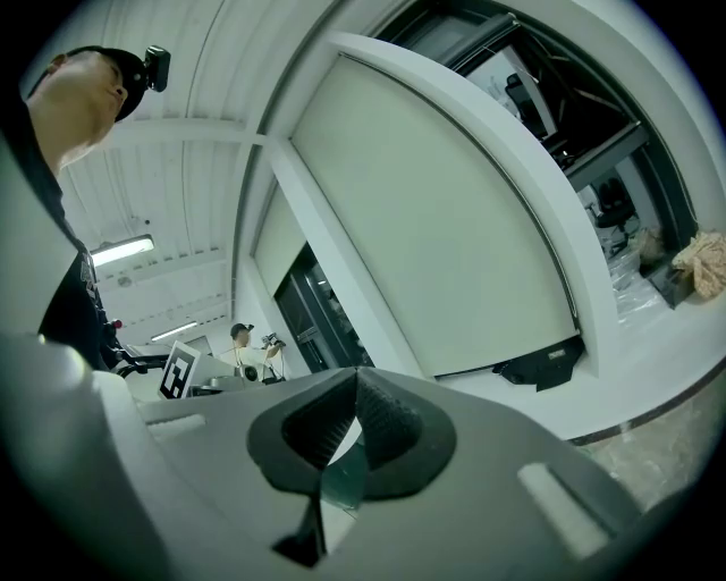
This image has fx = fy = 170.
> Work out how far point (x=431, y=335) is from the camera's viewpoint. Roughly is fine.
Roughly 76 centimetres.
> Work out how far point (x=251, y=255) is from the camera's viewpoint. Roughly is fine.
Roughly 220 centimetres.
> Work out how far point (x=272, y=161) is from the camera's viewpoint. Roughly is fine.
Roughly 106 centimetres.
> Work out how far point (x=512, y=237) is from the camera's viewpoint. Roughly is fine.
Roughly 47 centimetres.
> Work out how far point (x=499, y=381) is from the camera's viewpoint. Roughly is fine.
Roughly 57 centimetres.
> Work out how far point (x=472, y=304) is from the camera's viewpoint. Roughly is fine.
Roughly 61 centimetres.
